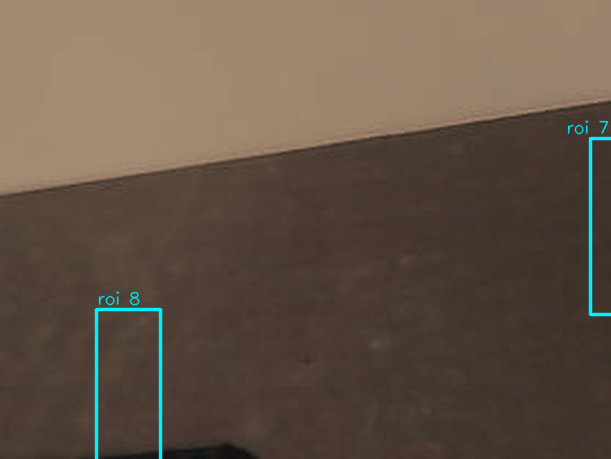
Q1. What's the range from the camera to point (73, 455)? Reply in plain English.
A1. Point (73, 455) sits about 0.506 m away.

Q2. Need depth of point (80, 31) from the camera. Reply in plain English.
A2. 0.764 m, roughly.

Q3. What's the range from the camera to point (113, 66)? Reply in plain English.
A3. I'd say 0.776 m.

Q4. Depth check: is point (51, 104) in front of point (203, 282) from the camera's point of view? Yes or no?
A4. No

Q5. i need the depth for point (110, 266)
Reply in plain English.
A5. I'd say 0.681 m.

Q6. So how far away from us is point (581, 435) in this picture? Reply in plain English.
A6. That's 0.461 m.

